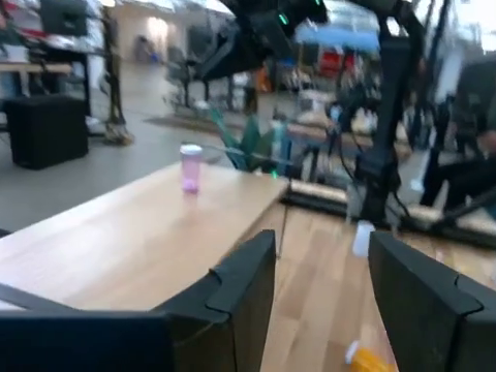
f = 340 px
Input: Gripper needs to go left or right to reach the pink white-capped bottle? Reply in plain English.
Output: It's left for the pink white-capped bottle.
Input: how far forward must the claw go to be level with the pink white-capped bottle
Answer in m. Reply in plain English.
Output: 0.335 meters more.
